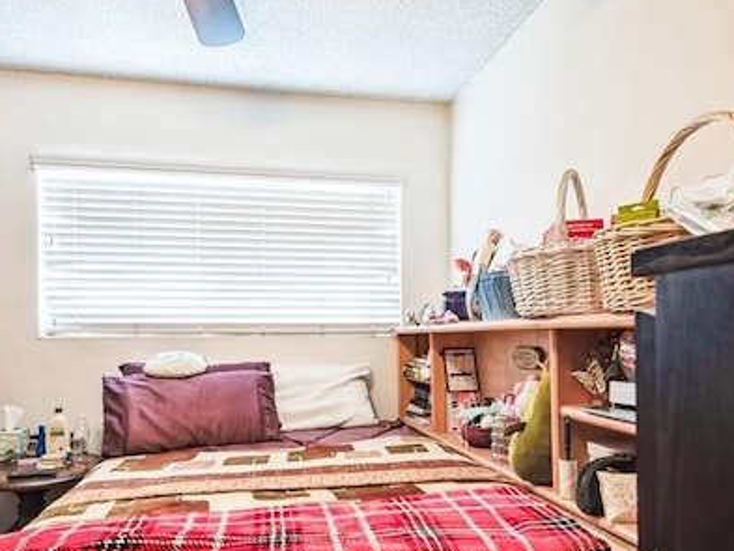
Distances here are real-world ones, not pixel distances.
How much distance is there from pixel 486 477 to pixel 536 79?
1.47 meters

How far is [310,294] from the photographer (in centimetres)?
278

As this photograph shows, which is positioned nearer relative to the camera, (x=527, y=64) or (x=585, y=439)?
(x=585, y=439)

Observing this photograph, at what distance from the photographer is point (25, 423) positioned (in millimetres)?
2366

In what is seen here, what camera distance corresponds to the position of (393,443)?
2038 millimetres

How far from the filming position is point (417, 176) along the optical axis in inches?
117

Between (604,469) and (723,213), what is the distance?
0.59 metres

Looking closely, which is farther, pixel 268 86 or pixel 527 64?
pixel 268 86

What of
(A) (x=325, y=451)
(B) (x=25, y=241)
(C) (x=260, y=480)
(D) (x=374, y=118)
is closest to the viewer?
(C) (x=260, y=480)

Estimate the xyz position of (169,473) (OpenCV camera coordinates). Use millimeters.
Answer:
(-630, 631, 1677)

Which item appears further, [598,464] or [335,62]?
[335,62]

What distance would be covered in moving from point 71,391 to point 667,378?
8.40 ft

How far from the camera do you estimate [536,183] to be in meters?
2.15

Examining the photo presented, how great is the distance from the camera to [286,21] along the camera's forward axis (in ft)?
7.12

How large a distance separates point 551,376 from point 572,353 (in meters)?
0.08

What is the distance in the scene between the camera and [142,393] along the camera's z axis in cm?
219

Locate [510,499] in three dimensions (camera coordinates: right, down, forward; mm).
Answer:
(341, 537, 1294)

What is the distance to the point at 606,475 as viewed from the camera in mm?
1212

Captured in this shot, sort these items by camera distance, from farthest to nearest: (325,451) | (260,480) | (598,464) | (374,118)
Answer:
(374,118) > (325,451) > (260,480) > (598,464)

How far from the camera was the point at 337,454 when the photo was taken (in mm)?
1888

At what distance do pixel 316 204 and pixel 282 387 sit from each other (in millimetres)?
939

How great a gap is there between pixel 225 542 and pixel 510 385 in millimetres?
1376

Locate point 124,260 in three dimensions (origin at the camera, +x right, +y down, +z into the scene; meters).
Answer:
(-1.15, -0.06, 2.56)
